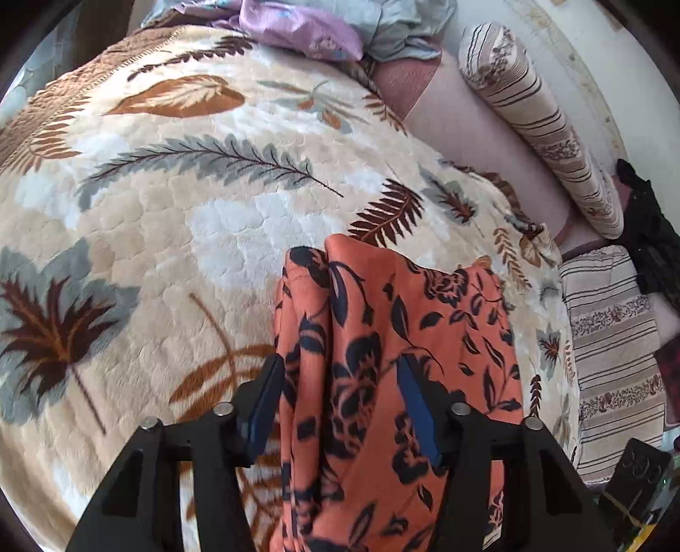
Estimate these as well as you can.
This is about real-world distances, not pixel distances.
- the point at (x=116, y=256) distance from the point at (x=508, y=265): 55.5 cm
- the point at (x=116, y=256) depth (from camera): 12.3 cm
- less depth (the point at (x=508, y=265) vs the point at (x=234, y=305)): The point at (x=234, y=305)
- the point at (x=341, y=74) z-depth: 34.4 cm
